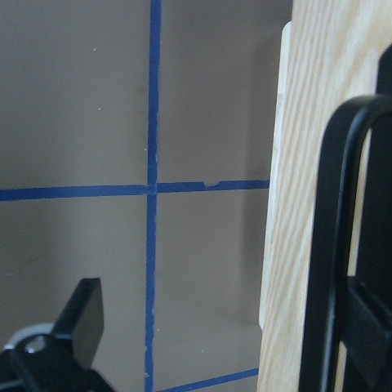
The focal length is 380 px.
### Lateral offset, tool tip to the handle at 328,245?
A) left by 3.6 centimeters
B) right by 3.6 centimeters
B

